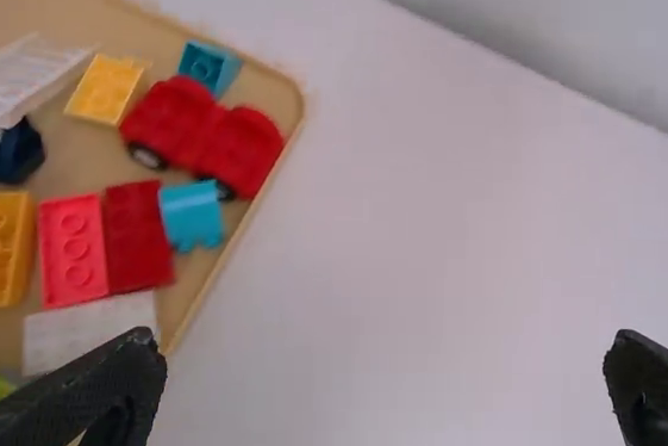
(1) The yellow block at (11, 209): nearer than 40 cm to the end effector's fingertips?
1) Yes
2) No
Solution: 1
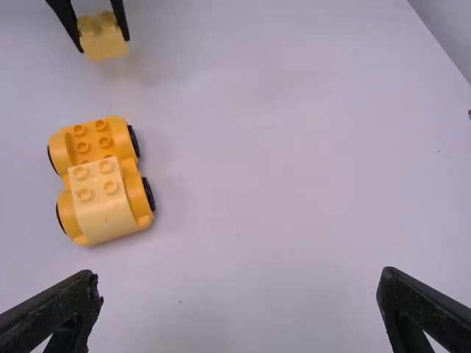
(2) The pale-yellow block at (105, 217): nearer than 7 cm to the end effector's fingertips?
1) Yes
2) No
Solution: 2
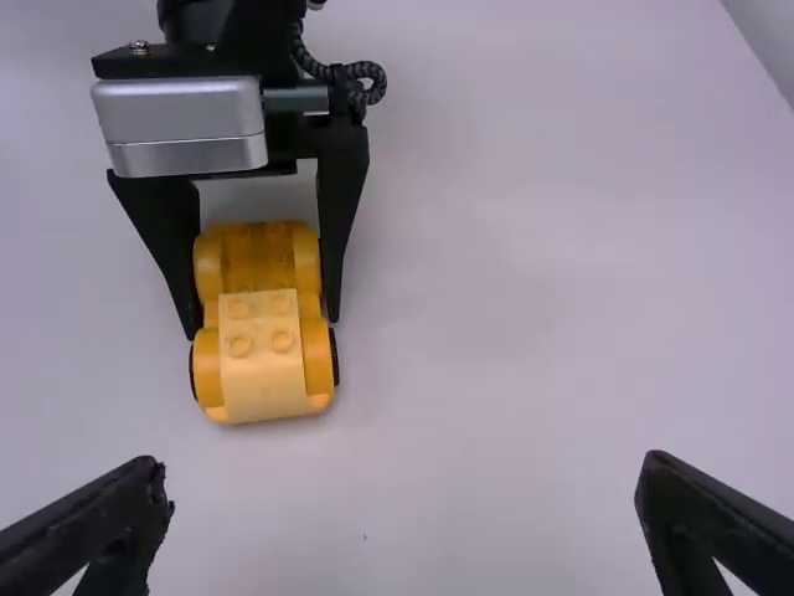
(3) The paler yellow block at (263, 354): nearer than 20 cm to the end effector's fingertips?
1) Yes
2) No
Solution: 1
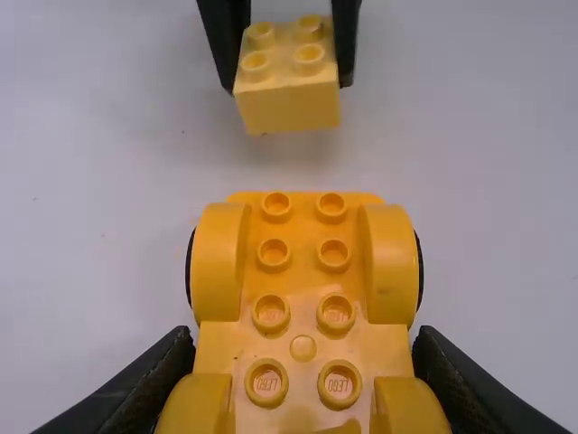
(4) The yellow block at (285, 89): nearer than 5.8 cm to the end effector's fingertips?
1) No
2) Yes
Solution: 1
